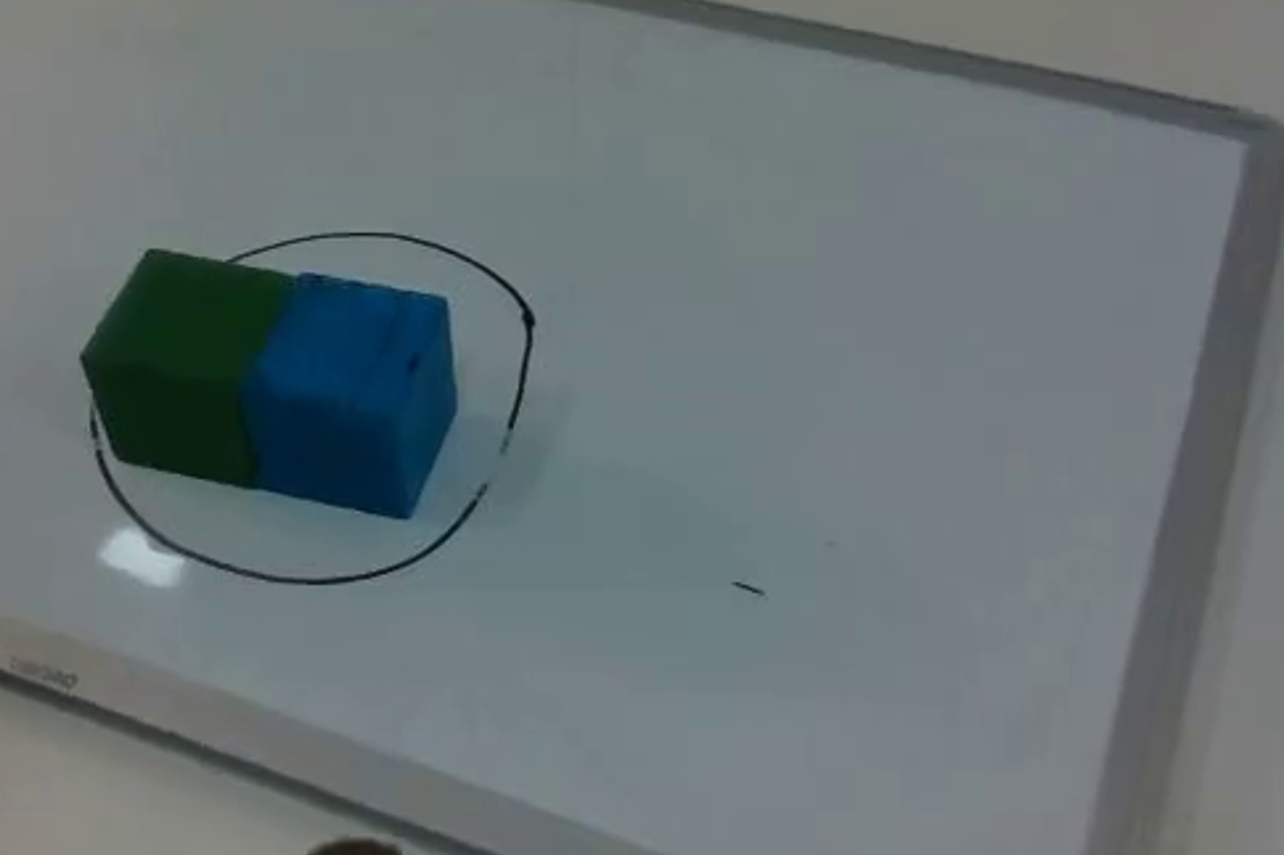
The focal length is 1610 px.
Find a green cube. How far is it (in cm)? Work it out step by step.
Pixel: (178, 340)
Opposite edges: (159, 468), (198, 257)
Size in the image = √((198 - 159)² + (468 - 257)²) = 215 px
Actual size ≈ 6.6 cm
Depth = focal length × actual size / size in the image = 1610 × 6.6 / 215 = 49.4 cm
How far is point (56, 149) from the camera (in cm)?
61.7
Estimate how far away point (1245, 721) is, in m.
0.439
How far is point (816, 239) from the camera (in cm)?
56.6
